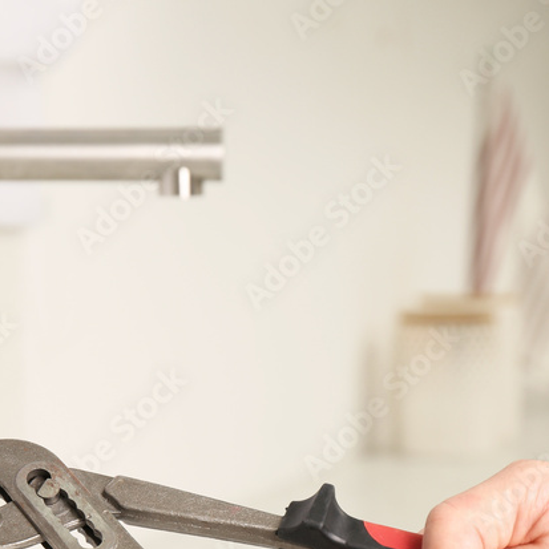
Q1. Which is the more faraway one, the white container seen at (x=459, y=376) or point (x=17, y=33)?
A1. white container seen at (x=459, y=376)

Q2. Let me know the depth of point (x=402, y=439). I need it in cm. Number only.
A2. 171.5

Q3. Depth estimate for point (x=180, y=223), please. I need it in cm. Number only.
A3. 134.3

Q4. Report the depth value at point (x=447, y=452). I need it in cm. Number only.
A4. 168.8

